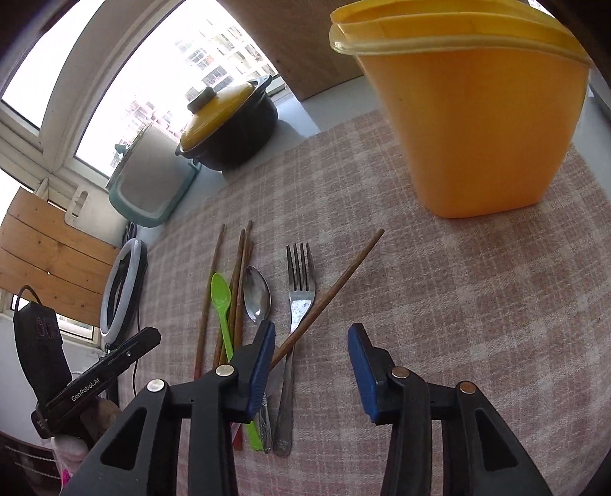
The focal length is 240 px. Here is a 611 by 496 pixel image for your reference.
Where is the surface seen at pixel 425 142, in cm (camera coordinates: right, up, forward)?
(5.7, 5.9, 9.1)

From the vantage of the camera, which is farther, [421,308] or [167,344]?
[167,344]

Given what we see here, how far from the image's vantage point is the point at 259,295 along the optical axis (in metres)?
0.206

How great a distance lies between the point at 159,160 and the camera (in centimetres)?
33.1

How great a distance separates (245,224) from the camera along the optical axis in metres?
0.259

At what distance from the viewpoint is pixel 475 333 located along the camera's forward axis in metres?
0.116

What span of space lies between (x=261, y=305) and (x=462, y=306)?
0.525 feet

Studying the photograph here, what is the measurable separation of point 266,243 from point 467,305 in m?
0.185

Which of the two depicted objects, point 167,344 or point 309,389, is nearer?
point 309,389

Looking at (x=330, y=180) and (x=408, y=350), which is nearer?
(x=408, y=350)

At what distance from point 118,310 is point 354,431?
0.433 meters

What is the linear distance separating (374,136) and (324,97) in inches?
6.11

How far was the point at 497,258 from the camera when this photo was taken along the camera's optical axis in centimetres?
12.1

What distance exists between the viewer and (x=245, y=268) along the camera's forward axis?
225mm

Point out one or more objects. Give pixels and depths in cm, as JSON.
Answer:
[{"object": "yellow bin", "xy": [477, 126], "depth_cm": 6.6}]

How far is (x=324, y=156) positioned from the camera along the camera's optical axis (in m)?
0.235

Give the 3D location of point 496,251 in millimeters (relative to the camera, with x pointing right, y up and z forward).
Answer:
(130, 10, 123)

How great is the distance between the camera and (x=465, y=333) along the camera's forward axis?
11.9cm
